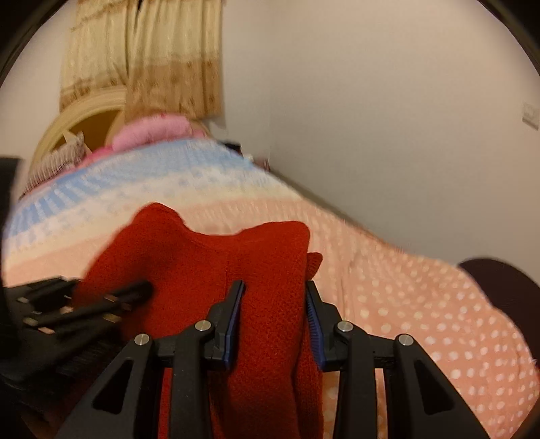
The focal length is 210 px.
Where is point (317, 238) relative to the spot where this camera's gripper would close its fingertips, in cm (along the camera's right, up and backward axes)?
(6.7, 2.8, -17.6)

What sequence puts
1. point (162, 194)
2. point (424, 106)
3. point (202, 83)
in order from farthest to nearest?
point (202, 83), point (424, 106), point (162, 194)

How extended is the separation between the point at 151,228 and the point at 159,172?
51.6 centimetres

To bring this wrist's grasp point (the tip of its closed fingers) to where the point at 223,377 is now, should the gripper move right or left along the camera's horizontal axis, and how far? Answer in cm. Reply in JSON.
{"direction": "left", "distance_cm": 2.0}

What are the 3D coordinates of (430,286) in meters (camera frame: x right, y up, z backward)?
(0.192, -0.065, -0.191)

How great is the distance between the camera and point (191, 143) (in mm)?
978

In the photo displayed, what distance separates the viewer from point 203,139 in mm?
1051

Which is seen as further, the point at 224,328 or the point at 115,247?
the point at 115,247

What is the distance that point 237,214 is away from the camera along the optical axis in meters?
0.35

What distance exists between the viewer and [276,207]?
39.1 centimetres

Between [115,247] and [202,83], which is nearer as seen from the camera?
[115,247]

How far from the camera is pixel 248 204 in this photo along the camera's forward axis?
15.41 inches

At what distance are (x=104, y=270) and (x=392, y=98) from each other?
1.19 meters

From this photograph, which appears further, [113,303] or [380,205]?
[380,205]

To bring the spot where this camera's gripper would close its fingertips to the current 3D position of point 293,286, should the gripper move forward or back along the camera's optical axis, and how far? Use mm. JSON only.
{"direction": "back", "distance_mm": 33}

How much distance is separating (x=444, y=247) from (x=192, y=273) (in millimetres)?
1101

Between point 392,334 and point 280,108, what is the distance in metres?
1.84

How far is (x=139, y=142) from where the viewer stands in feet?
3.20

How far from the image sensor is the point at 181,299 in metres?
0.13

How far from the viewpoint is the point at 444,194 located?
702 millimetres

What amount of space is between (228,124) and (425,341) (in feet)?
6.38

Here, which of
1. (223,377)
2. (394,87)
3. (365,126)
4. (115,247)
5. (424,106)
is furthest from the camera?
(365,126)

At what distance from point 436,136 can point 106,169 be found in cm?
147.9

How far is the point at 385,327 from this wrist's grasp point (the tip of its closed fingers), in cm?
12.5

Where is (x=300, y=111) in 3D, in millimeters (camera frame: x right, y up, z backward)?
(217, 921, -1391)

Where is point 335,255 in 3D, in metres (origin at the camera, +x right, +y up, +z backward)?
(0.086, -0.031, -0.269)

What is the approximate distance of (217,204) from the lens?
38.5 centimetres
